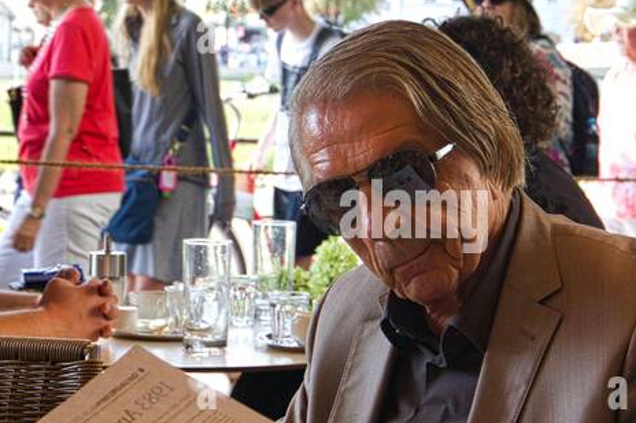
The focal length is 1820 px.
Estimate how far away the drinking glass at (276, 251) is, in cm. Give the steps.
Opposite edges: (272, 218), (272, 292)
Actual size: about 16.7 cm
Size in the image = 292 - 218 = 74 px
Distance from the camera = focal length * actual size / size in the image = 1820 * 16.7 / 74 = 410.7 cm
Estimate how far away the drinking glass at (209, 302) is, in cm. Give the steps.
Opposite edges: (206, 237), (206, 352)
Actual size: about 24.5 cm
Size in the image = 352 - 237 = 115 px
Distance from the camera = focal length * actual size / size in the image = 1820 * 24.5 / 115 = 387.7 cm
